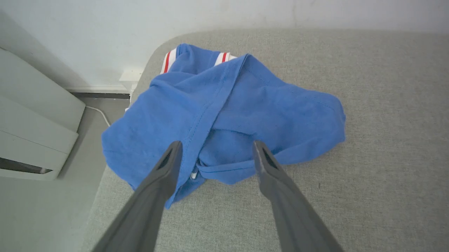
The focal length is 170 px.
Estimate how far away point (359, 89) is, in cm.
21.5
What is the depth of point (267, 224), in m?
0.159
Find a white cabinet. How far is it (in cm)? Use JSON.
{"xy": [35, 132], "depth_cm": 55.9}
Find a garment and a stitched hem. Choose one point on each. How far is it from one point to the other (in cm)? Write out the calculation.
Garment: pixel (228, 105), depth ≈ 18.9 cm
Stitched hem: pixel (206, 112), depth ≈ 16.7 cm
Offset across the image ≈ 2.3 cm
Depth offset = 18.9 − 16.7 = 2.2 cm
Straight-line distance = √(offset across the image² + depth offset²) = √(2.3² + 2.2²) = 3.2 cm
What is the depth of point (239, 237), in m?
0.158
